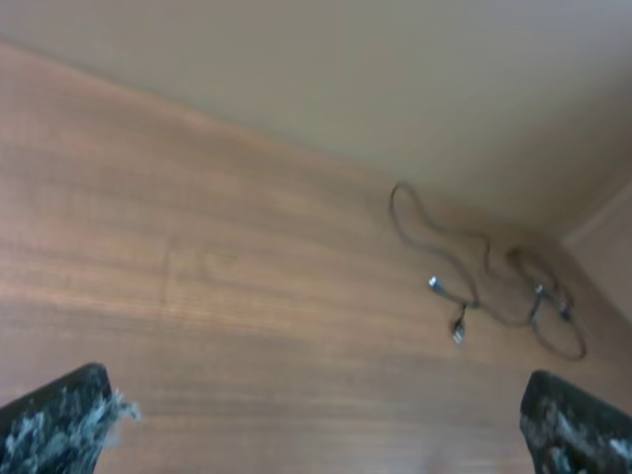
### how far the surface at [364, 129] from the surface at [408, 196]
Estimated: 14.9 cm.

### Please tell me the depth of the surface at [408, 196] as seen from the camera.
I'd say 78.0 cm.

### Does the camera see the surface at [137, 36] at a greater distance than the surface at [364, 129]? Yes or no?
No

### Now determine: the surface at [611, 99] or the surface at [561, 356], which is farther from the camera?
My answer is the surface at [611, 99].

